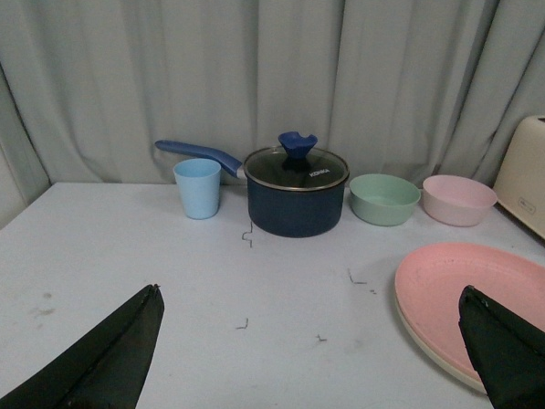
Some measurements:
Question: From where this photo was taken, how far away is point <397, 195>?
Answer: 658 mm

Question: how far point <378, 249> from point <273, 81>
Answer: 308 mm

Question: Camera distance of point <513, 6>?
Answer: 526 mm

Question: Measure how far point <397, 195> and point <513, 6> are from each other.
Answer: 322 mm

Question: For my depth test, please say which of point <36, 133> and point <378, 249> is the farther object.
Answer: point <36, 133>

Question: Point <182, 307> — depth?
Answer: 442 mm

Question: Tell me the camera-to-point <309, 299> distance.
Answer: 454 mm

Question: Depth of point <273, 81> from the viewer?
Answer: 580 mm

